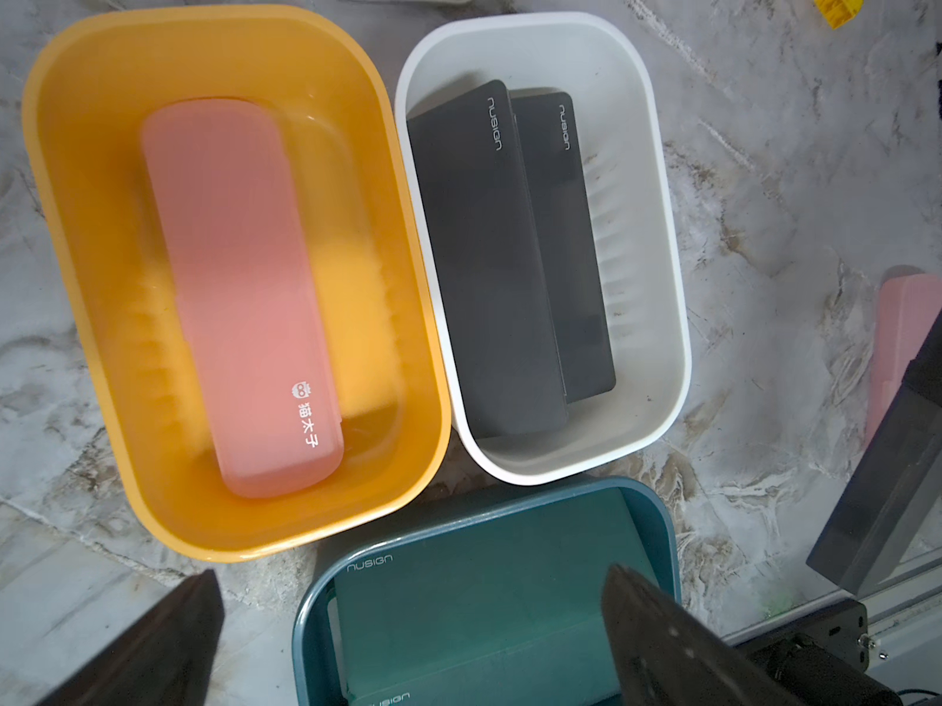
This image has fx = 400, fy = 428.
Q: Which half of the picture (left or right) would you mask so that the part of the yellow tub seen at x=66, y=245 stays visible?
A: Right
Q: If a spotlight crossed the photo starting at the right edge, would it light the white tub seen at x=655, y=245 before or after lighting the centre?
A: Before
